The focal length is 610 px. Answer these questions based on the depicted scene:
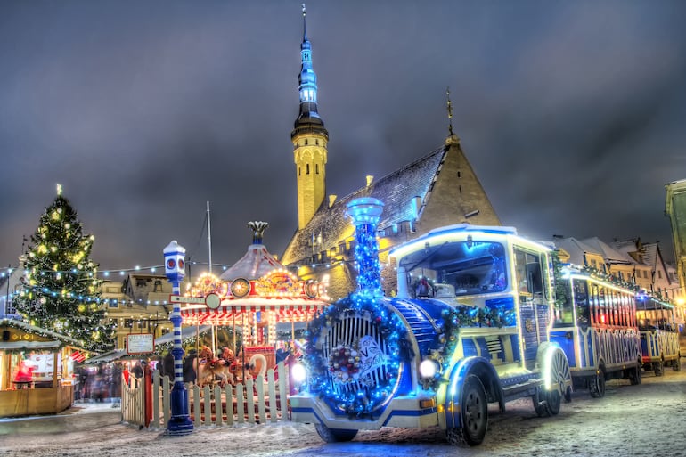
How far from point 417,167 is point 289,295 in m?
21.1

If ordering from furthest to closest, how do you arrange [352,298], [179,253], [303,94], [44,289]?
[303,94], [44,289], [179,253], [352,298]

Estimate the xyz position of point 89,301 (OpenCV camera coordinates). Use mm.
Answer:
(-13151, 3791, 31797)

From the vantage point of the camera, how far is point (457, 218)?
35.4 metres

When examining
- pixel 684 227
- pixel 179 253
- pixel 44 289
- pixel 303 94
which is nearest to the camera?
pixel 179 253

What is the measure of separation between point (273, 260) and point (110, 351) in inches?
542

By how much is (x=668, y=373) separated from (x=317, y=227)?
29.0 metres

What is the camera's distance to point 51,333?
21.4m

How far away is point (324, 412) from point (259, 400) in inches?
163

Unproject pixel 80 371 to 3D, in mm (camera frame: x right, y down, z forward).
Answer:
(-14182, 7705, 33125)

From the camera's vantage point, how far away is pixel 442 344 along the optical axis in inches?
321

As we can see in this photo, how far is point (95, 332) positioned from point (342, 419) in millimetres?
26924

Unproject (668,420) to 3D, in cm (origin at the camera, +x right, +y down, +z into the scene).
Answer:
(514, 302, 967)

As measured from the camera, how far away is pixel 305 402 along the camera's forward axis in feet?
29.2

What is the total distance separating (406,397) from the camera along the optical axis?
777 centimetres

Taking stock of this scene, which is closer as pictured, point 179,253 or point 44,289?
point 179,253

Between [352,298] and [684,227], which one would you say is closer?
[352,298]

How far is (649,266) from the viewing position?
5962 cm

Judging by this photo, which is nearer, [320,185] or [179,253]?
[179,253]

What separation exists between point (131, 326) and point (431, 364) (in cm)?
4676

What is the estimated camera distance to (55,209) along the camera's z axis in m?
31.9

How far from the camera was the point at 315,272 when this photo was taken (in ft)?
148

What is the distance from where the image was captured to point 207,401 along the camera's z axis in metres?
12.9
